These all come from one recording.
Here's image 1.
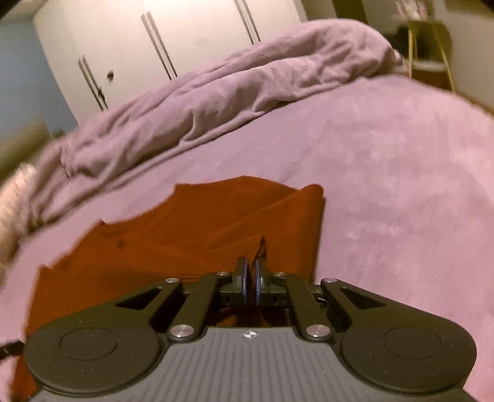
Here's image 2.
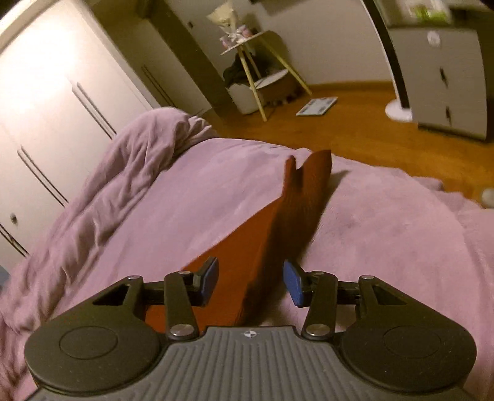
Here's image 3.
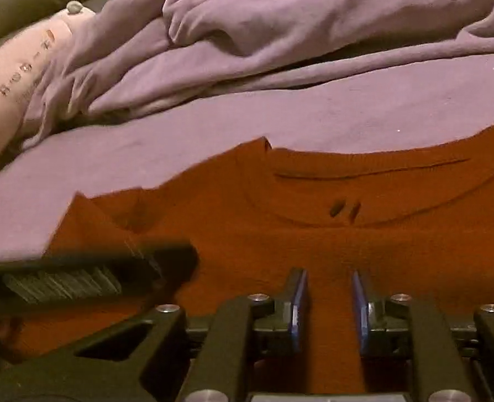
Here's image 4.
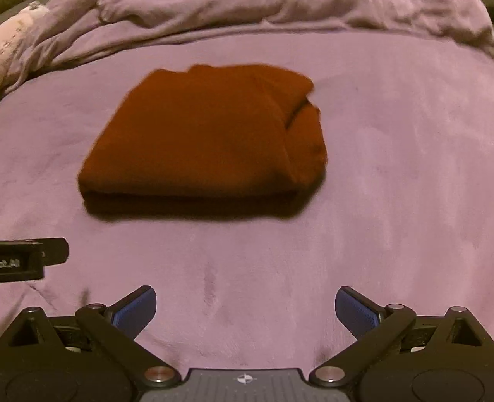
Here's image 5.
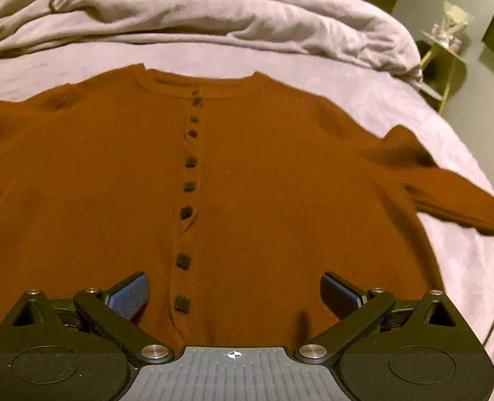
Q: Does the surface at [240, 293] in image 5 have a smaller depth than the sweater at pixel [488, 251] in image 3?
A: No.
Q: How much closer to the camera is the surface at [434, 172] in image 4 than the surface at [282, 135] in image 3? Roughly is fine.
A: 9 centimetres.
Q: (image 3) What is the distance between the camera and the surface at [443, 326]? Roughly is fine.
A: 8 centimetres.
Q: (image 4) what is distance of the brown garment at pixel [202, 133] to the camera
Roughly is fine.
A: 25 centimetres.
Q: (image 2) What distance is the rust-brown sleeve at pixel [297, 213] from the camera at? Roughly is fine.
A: 22 centimetres.
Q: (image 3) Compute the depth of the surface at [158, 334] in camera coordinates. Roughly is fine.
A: 8 centimetres.
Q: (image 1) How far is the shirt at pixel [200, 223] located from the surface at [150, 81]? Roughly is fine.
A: 207 centimetres.
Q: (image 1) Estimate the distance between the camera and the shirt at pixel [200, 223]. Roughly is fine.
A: 25 centimetres.
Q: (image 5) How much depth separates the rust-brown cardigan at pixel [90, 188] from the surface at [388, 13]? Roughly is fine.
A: 206 centimetres.
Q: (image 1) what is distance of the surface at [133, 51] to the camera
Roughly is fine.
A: 151 centimetres.
